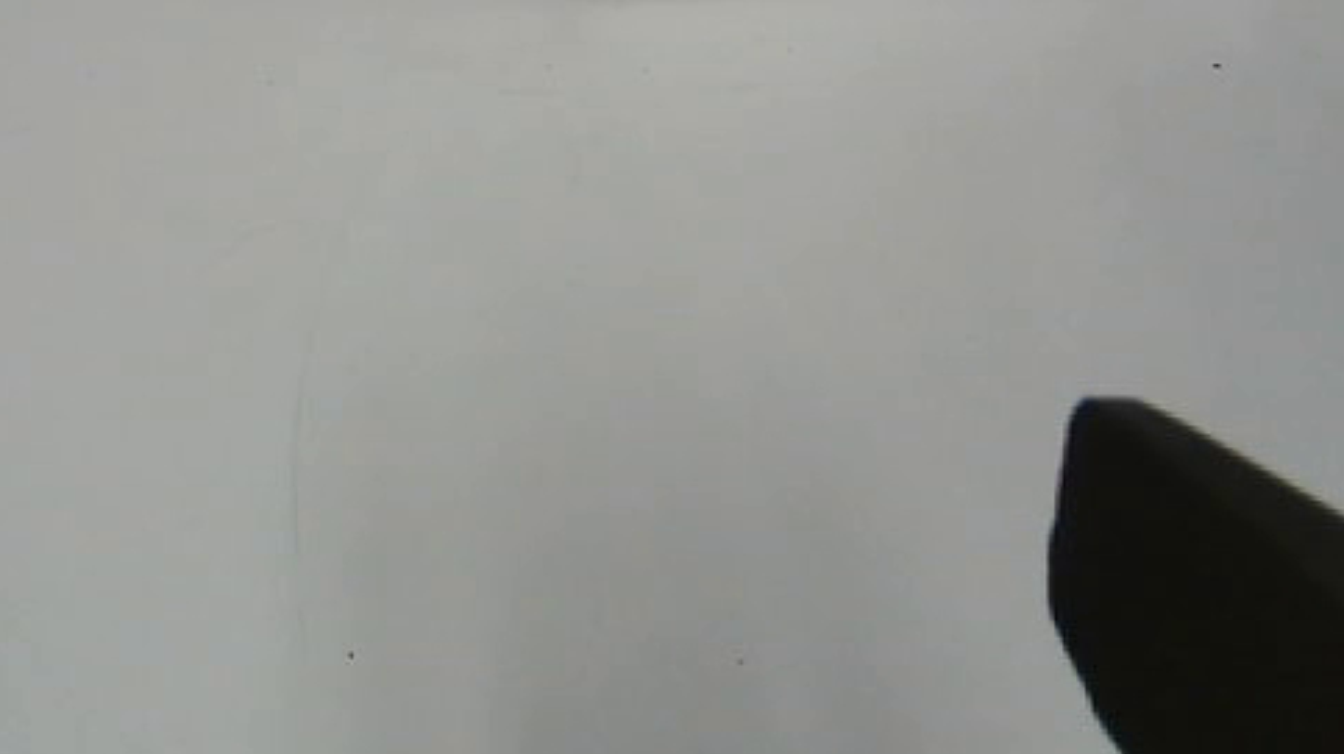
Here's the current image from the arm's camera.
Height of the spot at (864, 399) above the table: 0.000 meters
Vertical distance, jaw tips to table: 0.244 meters
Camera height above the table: 0.356 meters
